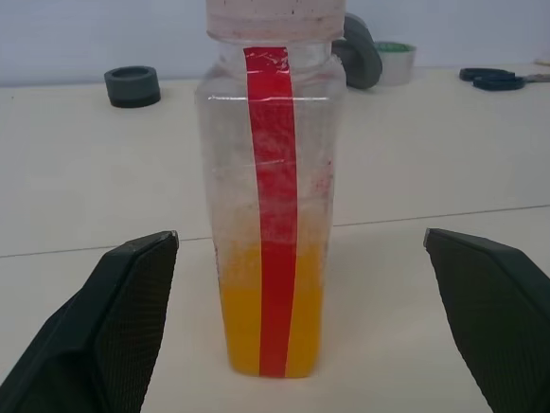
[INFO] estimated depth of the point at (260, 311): 145 millimeters
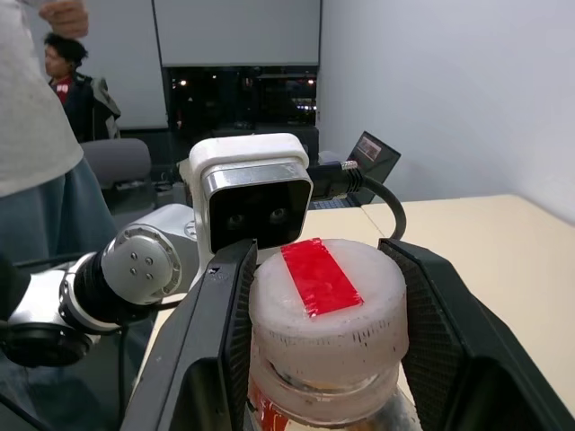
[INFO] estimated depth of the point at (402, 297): 76 millimeters
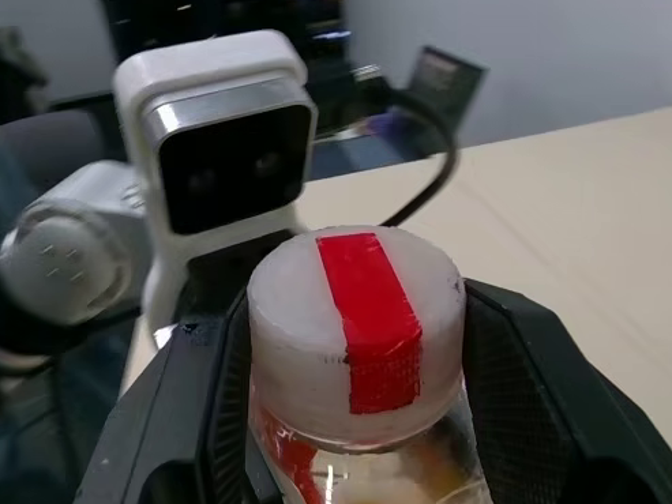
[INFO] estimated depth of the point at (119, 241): 209 millimeters
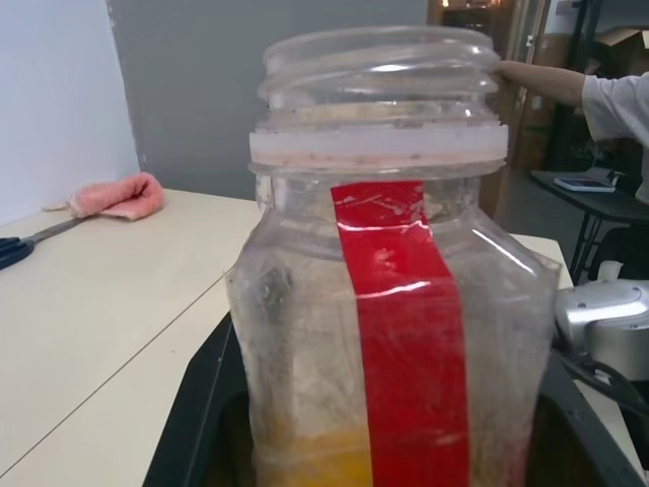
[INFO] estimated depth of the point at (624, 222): 866 millimeters
